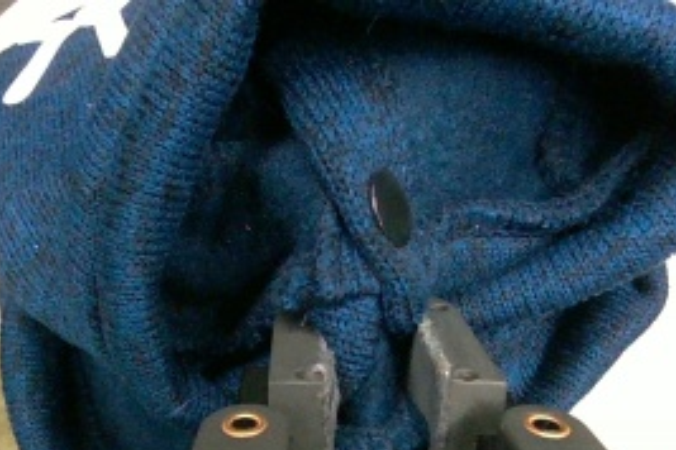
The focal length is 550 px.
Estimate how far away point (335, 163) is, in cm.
8.4
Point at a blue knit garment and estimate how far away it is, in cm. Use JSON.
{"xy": [484, 152], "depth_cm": 9.7}
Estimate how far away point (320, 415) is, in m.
0.078
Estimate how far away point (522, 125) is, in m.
0.097
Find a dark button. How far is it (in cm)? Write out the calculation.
Location: (391, 206)
Endpoints: (379, 173), (403, 245)
Span in pixels = sqrt((403 - 379)^2 + (245 - 173)^2) = 76 px
True span ≈ 1.2 cm
Depth = focal length * true span / span in pixels = 550 * 1.2 / 76 = 8.7 cm
